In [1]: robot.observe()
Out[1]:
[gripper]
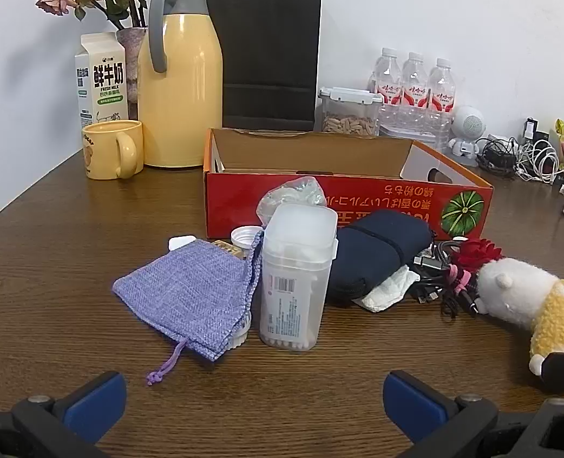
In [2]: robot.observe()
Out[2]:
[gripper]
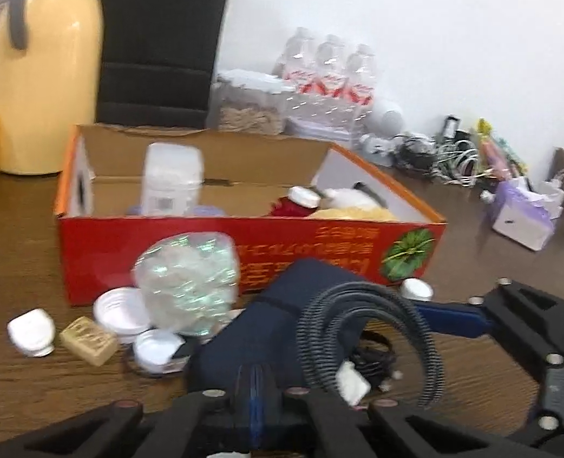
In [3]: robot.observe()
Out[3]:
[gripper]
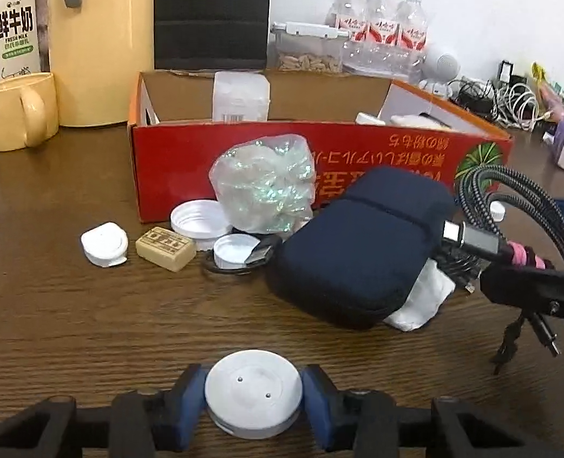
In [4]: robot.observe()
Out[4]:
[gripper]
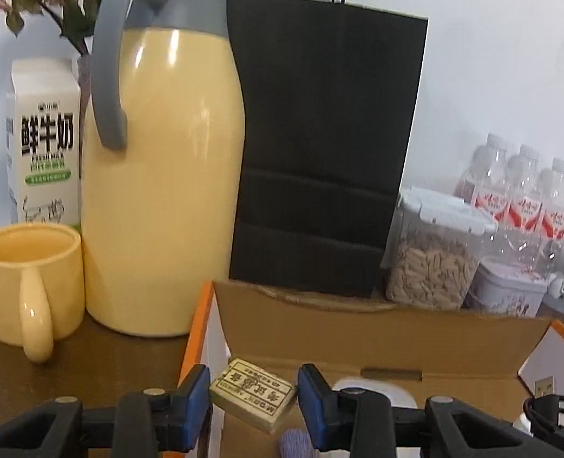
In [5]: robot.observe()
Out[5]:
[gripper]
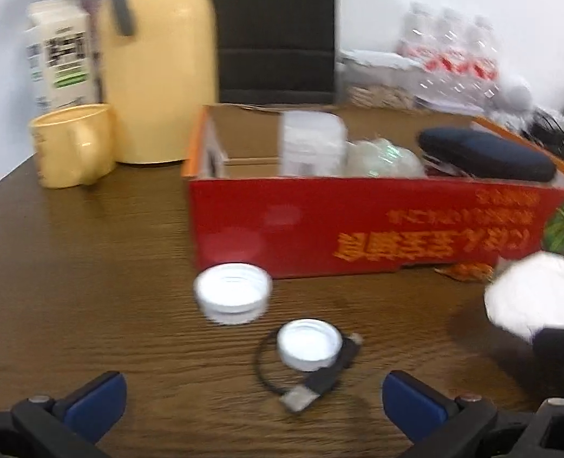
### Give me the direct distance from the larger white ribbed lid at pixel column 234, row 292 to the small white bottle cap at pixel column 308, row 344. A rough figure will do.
2 inches

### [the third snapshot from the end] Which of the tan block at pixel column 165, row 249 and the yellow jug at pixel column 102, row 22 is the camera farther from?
the yellow jug

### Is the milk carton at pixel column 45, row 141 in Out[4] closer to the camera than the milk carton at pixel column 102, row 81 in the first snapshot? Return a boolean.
true

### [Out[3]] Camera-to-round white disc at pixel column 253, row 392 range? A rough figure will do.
6 inches

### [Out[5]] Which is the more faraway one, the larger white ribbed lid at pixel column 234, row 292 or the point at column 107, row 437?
the larger white ribbed lid at pixel column 234, row 292

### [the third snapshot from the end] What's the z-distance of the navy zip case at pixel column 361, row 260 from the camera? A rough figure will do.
8 inches

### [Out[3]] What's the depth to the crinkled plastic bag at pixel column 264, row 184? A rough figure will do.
9 inches

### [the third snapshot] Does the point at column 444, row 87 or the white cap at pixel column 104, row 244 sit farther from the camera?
the point at column 444, row 87

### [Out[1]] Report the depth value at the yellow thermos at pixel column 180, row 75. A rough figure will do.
22 inches

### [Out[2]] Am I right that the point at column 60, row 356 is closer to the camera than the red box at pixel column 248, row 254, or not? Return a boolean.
true

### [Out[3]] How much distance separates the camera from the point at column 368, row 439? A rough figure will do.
3 inches

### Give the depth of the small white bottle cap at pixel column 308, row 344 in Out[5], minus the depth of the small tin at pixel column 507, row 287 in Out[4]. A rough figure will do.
-10 inches

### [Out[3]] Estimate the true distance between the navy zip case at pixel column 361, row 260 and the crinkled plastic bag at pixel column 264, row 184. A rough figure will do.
3 inches

